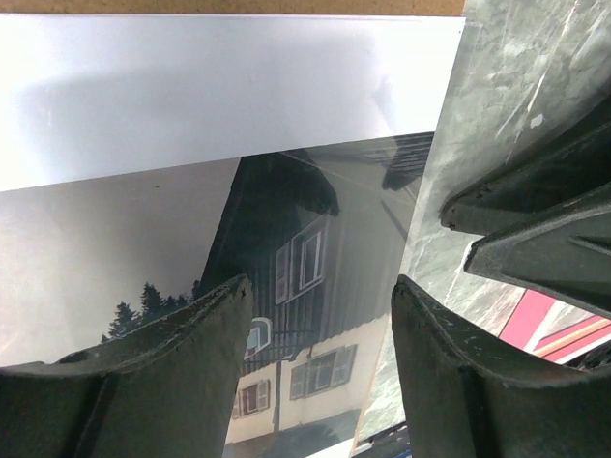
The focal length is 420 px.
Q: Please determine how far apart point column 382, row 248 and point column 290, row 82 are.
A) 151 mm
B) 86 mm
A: B
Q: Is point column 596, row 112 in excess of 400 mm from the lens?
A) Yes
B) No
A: B
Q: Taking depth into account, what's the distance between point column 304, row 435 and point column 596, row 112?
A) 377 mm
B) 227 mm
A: B
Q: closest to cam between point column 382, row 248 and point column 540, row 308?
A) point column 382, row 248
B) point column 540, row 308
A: A
